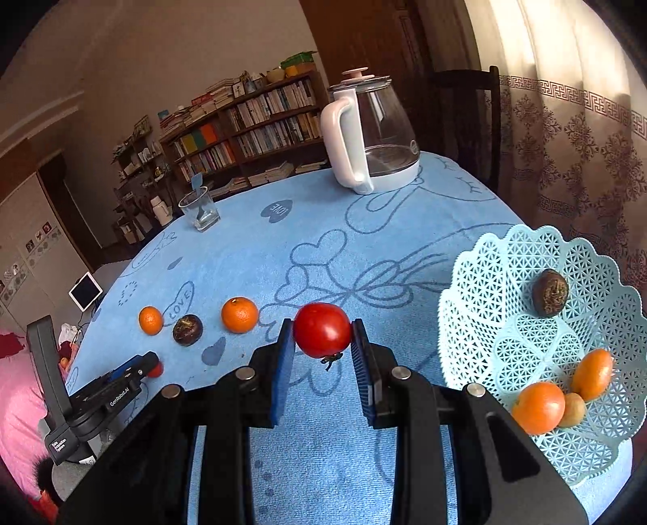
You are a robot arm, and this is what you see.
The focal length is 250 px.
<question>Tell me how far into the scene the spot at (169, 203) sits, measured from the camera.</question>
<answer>Looks like 207.0cm.</answer>
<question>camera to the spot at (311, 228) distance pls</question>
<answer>I'd say 35.6cm.</answer>
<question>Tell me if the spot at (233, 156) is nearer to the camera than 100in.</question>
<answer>Yes.</answer>
